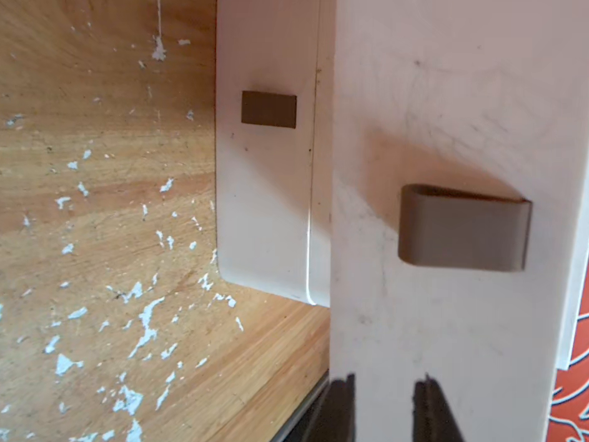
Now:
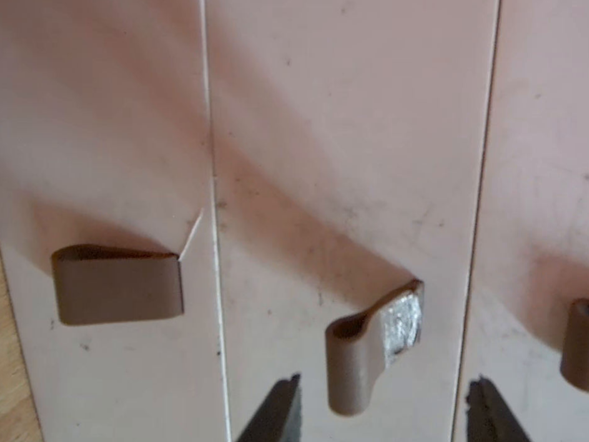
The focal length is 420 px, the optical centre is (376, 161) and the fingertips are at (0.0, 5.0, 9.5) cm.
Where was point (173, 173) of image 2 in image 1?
[301, 55]
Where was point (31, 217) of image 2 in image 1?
[233, 73]
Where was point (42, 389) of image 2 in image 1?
[221, 169]
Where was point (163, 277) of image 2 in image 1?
[288, 105]
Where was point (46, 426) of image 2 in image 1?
[219, 192]
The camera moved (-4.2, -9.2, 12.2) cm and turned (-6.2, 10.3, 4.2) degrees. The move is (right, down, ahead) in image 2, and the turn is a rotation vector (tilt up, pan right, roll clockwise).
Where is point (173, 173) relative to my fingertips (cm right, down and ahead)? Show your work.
Same point in image 1: (301, 55)
Lens distortion: small, but non-square pixels can throw off triangulation
Depth by eye ≈ 11.9 cm
Right of the camera = (x − centre x) × depth ÷ focal length = (173 − 376) × 11.9 ÷ 420 = -5.8 cm
Down from the camera = (y − centre y) × depth ÷ focal length = (173 − 161) × 11.9 ÷ 420 = 0.3 cm
From the fingertips = (right, down, depth) − fingertips = (-5.8, 0.3, 11.9) − (0.0, 5.0, 9.5) = (-5.8, -4.7, 2.4) cm
Is that point where the fingertips would close? no
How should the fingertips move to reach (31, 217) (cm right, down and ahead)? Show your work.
Same point in image 1: (233, 73)
Lens distortion: small, but non-square pixels can throw off triangulation
Depth by eye ≈ 12.9 cm
Right of the camera ≈ -10.7 cm
Down from the camera ≈ 1.6 cm
From the fingertips = (right, down, depth) − fingertips = (-10.7, 1.6, 12.9) − (0.0, 5.0, 9.5) = (-10.7, -3.4, 3.4) cm
Is that point where the fingertips would close? no
